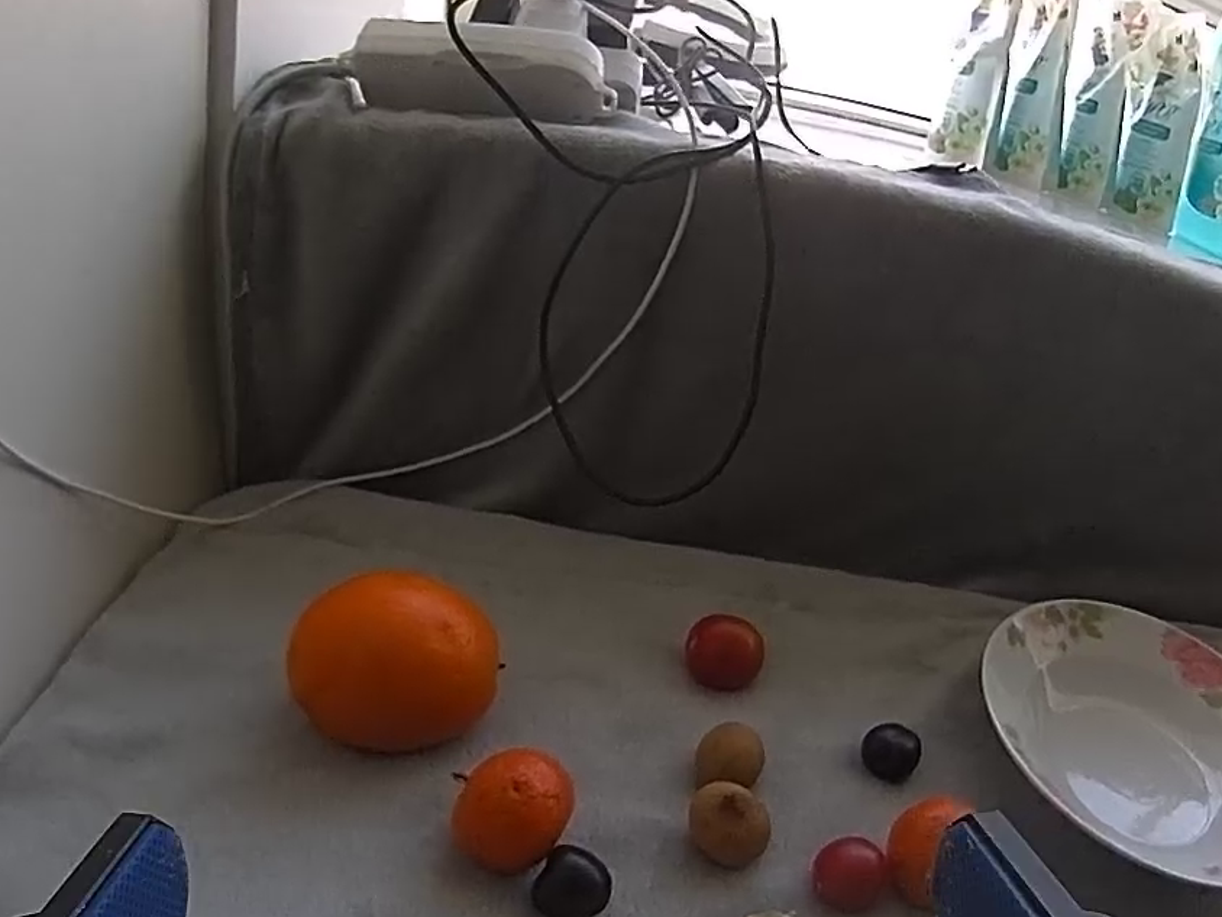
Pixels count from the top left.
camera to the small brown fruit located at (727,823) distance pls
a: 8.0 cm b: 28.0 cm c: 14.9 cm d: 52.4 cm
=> b
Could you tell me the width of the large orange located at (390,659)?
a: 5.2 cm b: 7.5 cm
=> b
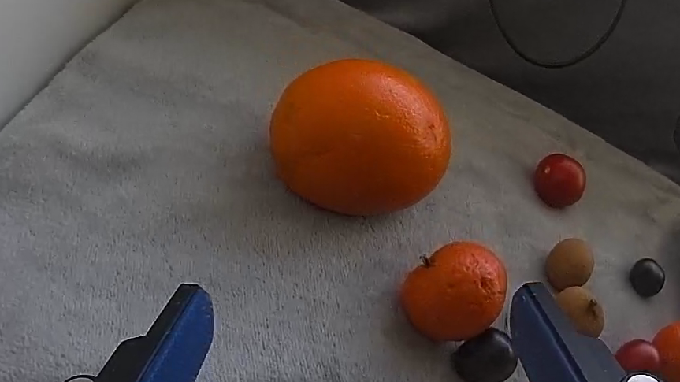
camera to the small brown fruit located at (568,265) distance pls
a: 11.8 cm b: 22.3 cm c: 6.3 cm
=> b
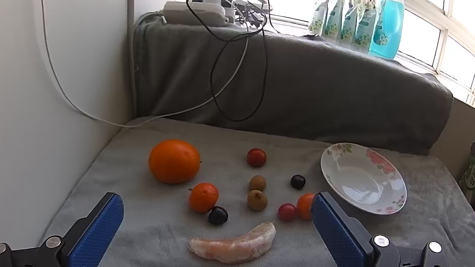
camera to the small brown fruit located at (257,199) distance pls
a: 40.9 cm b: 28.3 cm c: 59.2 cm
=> b
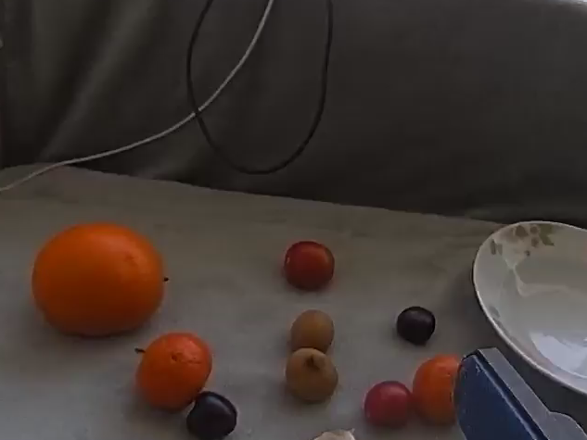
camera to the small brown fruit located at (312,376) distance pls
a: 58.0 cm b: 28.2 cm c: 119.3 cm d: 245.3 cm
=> b
